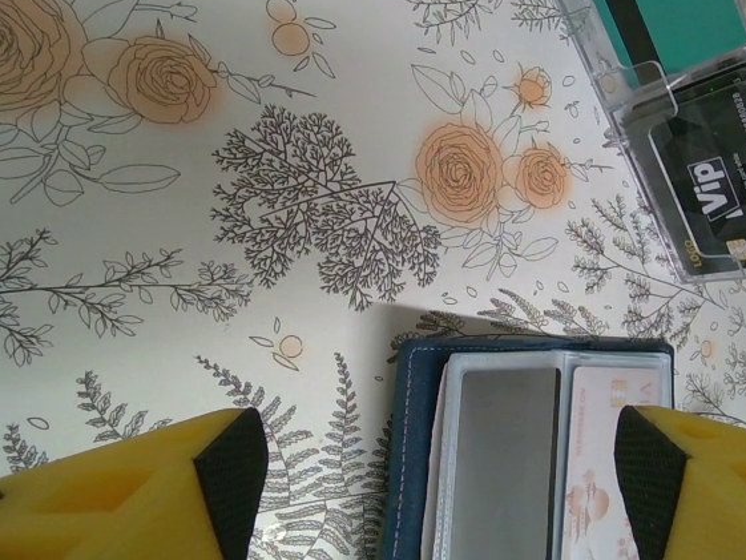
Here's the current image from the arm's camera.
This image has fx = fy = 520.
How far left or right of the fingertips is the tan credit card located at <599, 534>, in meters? Right 0.069 m
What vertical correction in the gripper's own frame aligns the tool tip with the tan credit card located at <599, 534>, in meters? Down 0.132 m
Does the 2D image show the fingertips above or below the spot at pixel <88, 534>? Above
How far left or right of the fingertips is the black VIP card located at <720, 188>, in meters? Right 0.123 m
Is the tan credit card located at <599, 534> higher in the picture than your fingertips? No
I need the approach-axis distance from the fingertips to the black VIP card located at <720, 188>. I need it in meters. 0.141 m
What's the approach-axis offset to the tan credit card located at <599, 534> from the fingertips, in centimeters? 7.1 cm
